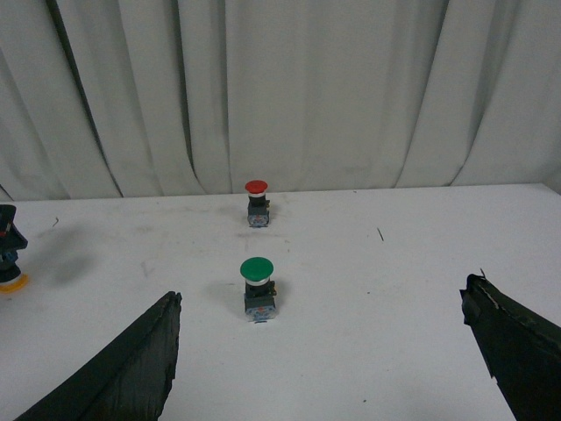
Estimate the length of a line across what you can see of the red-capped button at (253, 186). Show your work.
True size ≈ 3.7 cm
Edge pixels: (245, 186), (267, 186)
Apparent size = 267 - 245 = 22 px
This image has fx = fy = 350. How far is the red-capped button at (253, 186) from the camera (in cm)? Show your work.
Depth = focal length * true size / apparent size = 350 * 3.7 / 22 = 58.9 cm
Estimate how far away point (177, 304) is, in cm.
10.1
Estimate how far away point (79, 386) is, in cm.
6.5
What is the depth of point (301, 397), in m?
0.345
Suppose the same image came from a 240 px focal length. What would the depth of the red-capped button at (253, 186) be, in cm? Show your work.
Depth = focal length * true size / apparent size = 240 * 3.7 / 22 = 40.4 cm
